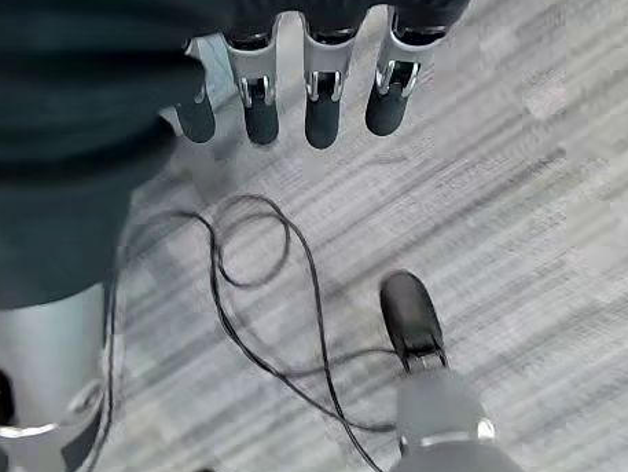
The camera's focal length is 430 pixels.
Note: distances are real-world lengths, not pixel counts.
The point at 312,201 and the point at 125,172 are 58.4 centimetres apart.
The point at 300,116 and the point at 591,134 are 38.9 centimetres apart.
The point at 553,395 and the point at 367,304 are 25.7 centimetres apart.
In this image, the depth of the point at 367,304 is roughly 62.1 centimetres.
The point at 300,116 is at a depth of 66.3 centimetres.
